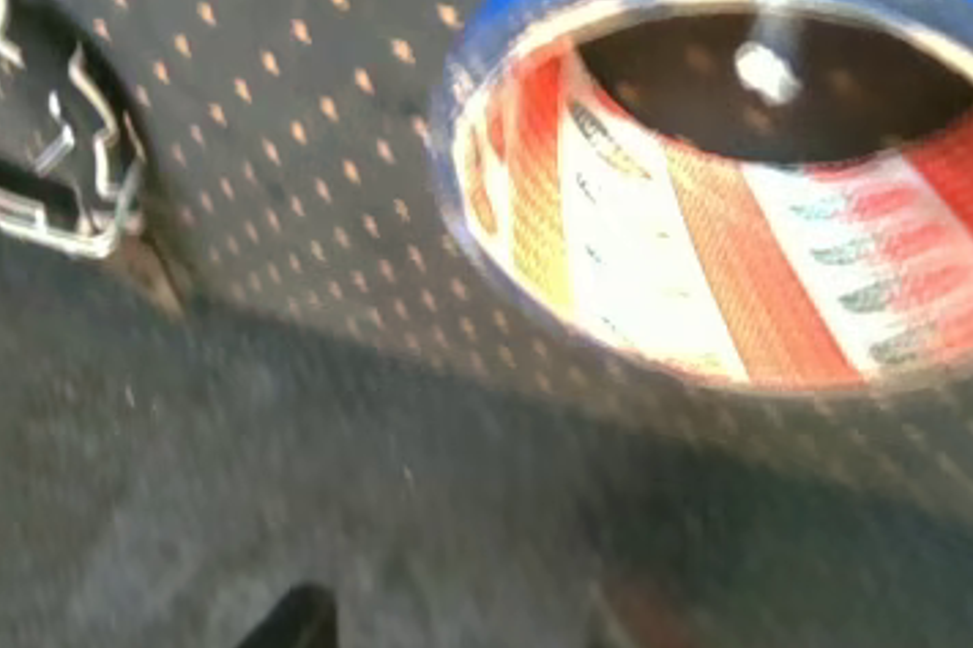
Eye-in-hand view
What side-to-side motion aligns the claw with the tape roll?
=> Right by 66 mm
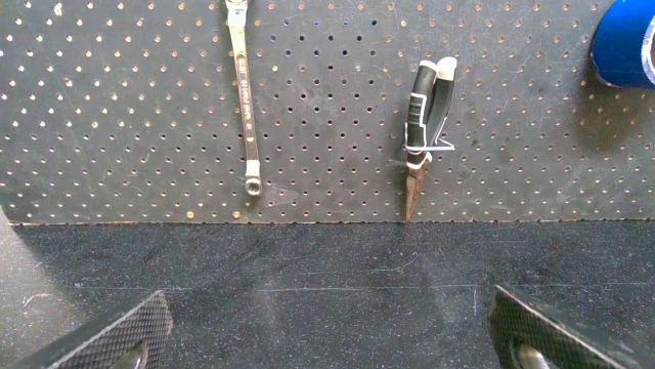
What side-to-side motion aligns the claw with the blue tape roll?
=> Right by 240 mm
